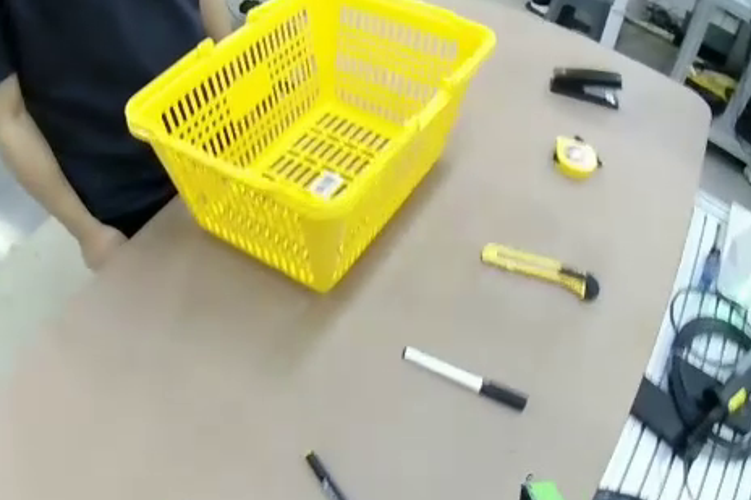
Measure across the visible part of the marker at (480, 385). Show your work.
Physical size ≈ 13.5 cm
Edge pixels: (404, 353), (525, 404)
Apparent size = √((525 − 404)² + (404 − 353)²) = 131 px
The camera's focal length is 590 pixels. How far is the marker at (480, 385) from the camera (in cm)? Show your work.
Distance = focal length × physical size ÷ apparent size = 590 × 13.5 ÷ 131 = 60.8 cm
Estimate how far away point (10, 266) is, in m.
1.768
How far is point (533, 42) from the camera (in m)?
0.908
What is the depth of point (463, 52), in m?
0.621
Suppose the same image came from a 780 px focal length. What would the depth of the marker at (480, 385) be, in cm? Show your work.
Distance = focal length × physical size ÷ apparent size = 780 × 13.5 ÷ 131 = 80.4 cm
